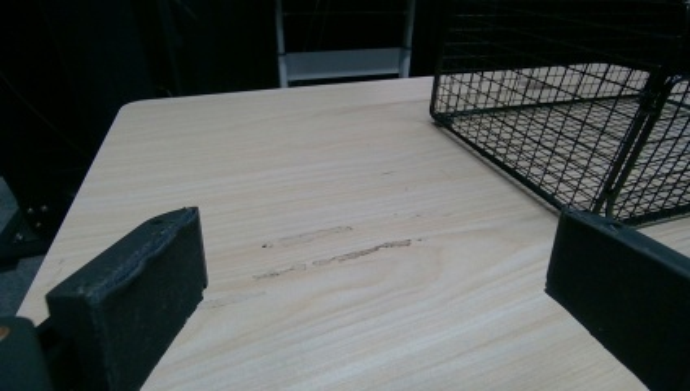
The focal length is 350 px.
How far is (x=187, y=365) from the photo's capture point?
0.155 metres

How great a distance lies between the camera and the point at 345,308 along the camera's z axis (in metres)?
0.183

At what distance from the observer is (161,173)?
12.33 inches

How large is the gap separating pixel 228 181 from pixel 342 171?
0.098 m

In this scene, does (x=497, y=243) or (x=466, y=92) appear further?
(x=466, y=92)

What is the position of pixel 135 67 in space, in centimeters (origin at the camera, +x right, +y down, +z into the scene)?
(-77.4, -47.4, 129.7)

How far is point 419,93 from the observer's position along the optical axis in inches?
19.54

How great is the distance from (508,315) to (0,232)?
4.518ft

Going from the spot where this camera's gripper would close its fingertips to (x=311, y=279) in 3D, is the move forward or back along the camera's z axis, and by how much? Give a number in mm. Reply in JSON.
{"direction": "forward", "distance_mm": 86}

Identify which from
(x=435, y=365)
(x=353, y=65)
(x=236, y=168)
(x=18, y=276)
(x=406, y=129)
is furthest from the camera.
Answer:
(x=353, y=65)

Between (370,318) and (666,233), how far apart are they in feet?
0.695

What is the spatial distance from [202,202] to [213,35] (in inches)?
67.61

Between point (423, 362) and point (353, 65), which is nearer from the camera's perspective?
point (423, 362)

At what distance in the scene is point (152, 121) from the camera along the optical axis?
0.416m

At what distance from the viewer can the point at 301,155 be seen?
340 millimetres

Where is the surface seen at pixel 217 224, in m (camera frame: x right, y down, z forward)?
(-0.090, 0.020, 0.249)

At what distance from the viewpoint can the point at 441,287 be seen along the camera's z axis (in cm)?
19.5

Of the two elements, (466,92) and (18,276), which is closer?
(466,92)

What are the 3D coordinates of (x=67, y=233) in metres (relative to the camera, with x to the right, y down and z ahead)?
(-0.193, 0.026, 0.243)

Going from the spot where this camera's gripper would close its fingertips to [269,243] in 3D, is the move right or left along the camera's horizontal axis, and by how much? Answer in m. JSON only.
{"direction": "left", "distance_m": 0.059}

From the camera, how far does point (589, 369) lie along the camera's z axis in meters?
0.154

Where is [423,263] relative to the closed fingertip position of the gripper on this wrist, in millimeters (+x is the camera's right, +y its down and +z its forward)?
(37, 33, 98)

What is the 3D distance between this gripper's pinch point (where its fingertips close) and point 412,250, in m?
0.116

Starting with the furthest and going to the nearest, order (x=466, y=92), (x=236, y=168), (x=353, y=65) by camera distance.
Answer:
(x=353, y=65) → (x=466, y=92) → (x=236, y=168)

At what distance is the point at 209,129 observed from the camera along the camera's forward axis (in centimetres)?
39.5

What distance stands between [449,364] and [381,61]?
76.07 inches

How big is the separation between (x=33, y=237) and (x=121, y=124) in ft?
3.282
